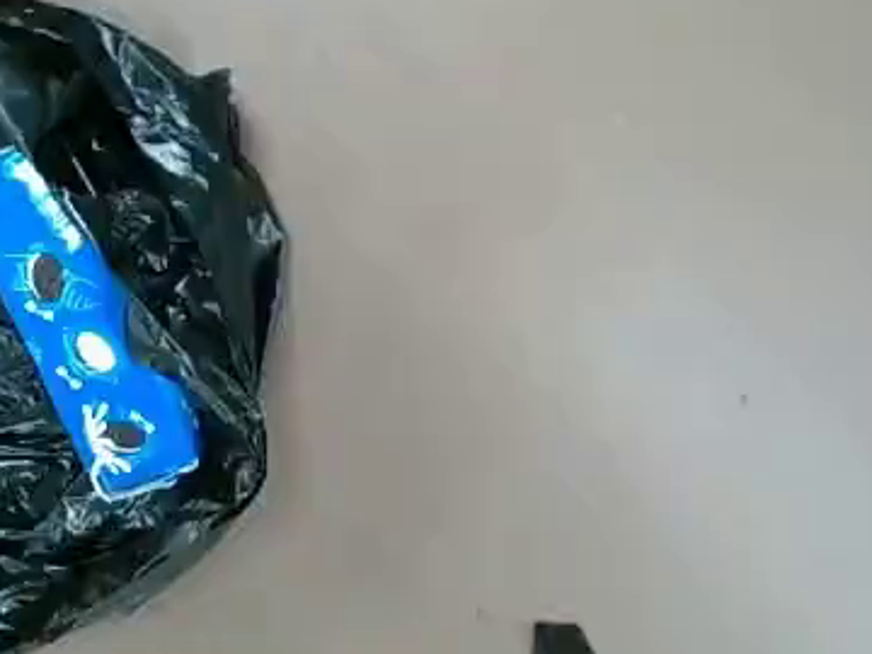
[request] Seen from the wrist camera, if the gripper carried a box over to the blue packet @ (124, 412), which way would the gripper move, left or right?
A) left
B) right
[reply] A) left
[request] If the blue packet @ (124, 412) is the target, is a rightward correction in the camera view the wrong move?
A) yes
B) no
[reply] A) yes
